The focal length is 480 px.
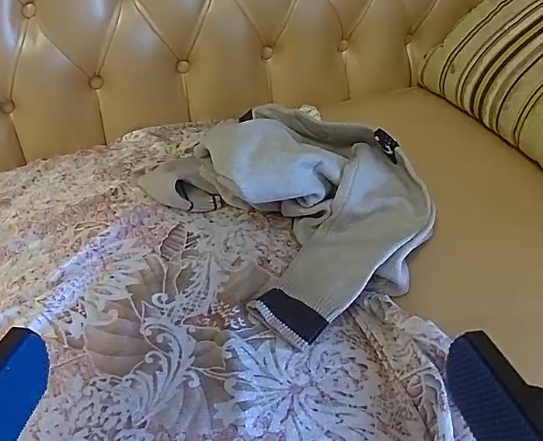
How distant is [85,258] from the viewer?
47.1 centimetres

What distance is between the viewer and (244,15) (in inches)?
27.22

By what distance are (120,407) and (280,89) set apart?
0.595 m

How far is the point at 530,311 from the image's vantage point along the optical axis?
0.418 metres

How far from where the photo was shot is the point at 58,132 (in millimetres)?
693

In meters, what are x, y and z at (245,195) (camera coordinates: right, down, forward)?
(-0.024, -0.023, 0.442)

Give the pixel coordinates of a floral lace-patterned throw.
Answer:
(131, 419)

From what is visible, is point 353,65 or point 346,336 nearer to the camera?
point 346,336

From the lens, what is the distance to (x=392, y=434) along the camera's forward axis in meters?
0.342

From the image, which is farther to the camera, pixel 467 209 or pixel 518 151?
pixel 518 151

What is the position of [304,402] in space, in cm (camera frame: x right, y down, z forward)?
(2.7, 14.5, 35.8)

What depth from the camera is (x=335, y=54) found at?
77.8 cm

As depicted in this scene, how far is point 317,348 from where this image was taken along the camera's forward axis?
0.401 metres

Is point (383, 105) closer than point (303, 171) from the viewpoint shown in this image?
No

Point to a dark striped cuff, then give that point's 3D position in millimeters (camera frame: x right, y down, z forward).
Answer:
(290, 314), at (17, 83, 415)

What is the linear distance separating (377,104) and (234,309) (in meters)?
0.509

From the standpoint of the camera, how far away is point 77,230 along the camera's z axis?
1.679 feet

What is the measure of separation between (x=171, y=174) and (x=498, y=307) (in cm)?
38.8

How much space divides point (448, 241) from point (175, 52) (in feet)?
1.591
